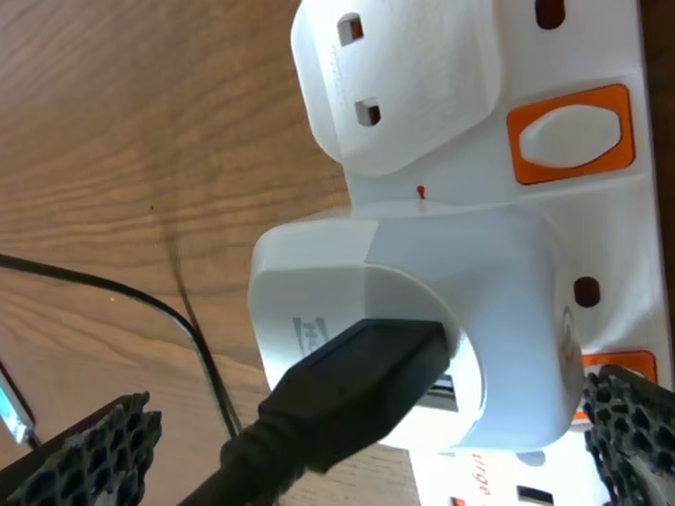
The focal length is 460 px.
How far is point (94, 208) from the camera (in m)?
0.248
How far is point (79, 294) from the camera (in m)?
0.292
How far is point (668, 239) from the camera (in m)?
0.103
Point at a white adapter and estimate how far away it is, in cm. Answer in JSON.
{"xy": [478, 114], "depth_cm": 9.1}
